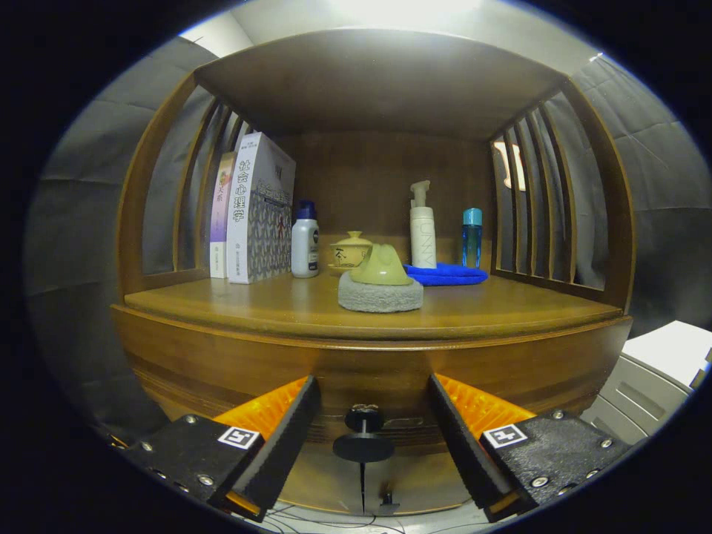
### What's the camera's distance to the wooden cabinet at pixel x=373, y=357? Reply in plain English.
Roughly 0.139 meters.

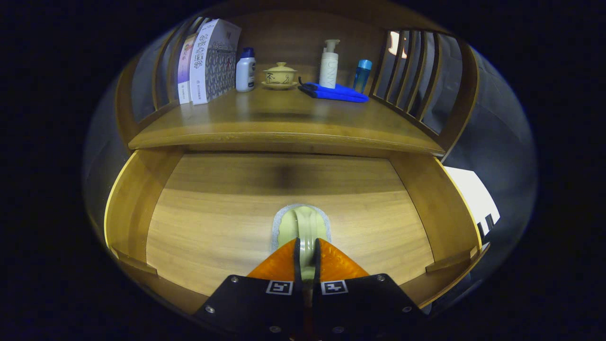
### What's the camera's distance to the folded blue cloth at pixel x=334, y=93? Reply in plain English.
Roughly 0.277 meters.

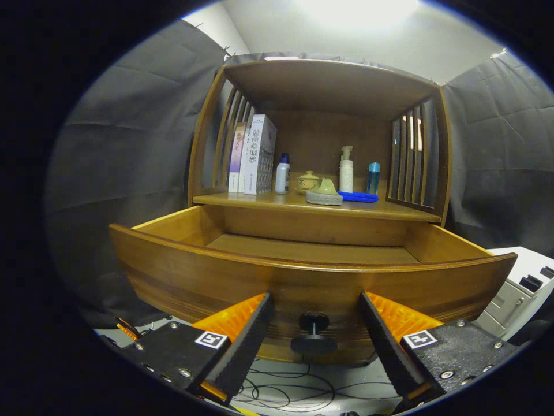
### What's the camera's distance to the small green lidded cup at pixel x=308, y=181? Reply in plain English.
Roughly 0.551 meters.

